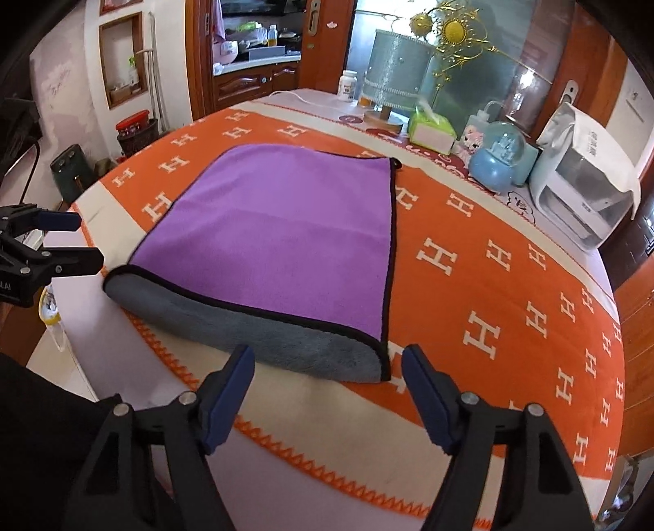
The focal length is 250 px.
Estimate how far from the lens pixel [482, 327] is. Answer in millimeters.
It's roughly 236 mm from the lens.
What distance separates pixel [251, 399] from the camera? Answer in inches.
Somewhere near 6.9 in.
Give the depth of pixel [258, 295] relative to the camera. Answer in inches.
Pixel [258, 295] sits about 8.7 in away.
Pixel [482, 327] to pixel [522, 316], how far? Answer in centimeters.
Roughly 8.1 cm in a straight line.
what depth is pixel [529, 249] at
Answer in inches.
Depth: 13.1 in.
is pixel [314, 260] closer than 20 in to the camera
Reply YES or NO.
YES
